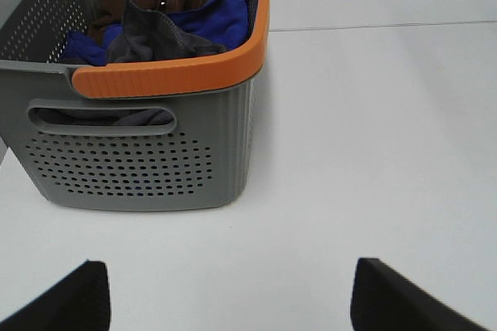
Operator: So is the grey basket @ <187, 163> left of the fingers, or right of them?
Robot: left
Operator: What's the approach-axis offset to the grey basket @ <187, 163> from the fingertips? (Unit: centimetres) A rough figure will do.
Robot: 26
